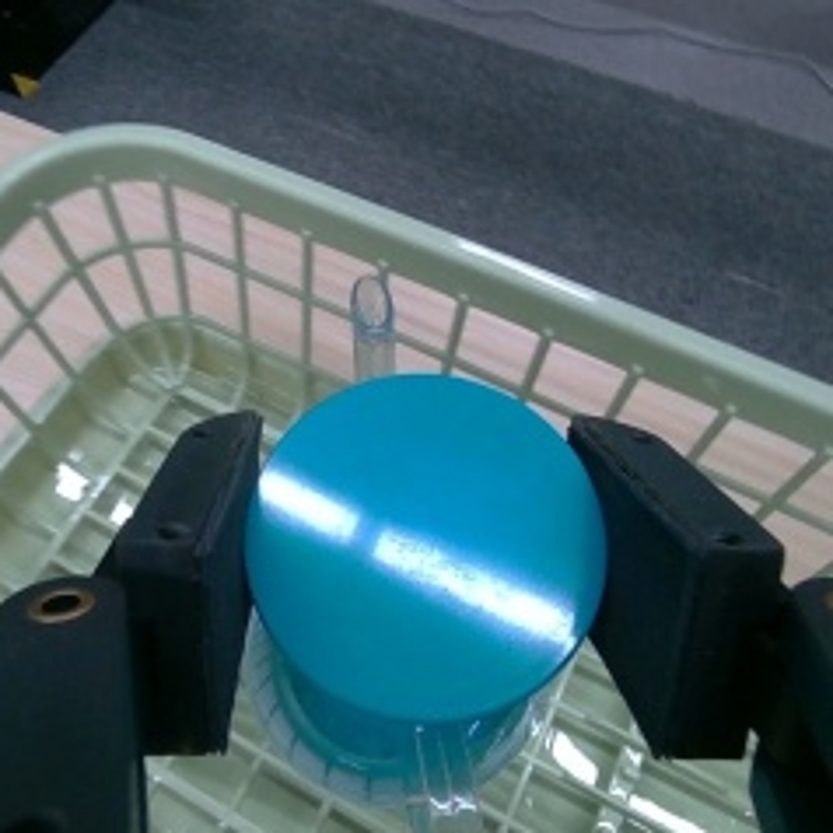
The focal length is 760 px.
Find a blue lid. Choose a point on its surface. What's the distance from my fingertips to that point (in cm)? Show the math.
Where the fingertips would meet: pixel (401, 464), depth ≈ 11.2 cm
Blue lid: pixel (428, 533), depth ≈ 7.9 cm
Ahead = object depth − fingertip depth = 7.9 − 11.2 = -3.3 cm
Right of the fingertips ≈ 0.0 cm
Down from the fingertips ≈ 0.5 cm
Distance = √(ahead² + right² + down²) = √((-3.3)² + 0.0² + 0.5²) = 3.3 cm
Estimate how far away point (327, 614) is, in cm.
7.5
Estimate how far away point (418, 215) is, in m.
1.222
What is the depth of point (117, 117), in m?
1.326
